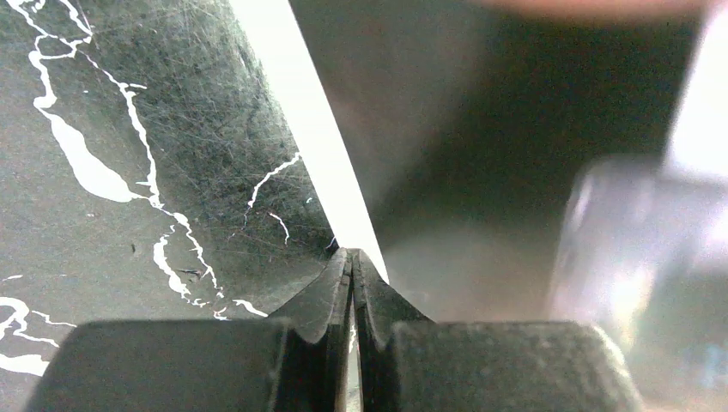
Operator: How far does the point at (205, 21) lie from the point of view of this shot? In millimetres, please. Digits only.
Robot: 83
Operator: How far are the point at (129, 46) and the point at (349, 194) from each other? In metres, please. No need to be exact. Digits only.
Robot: 0.07
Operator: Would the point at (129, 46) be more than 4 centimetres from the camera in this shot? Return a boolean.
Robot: true
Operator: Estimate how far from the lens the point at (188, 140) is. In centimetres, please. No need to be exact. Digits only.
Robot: 10
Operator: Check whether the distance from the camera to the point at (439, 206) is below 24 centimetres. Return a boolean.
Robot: true
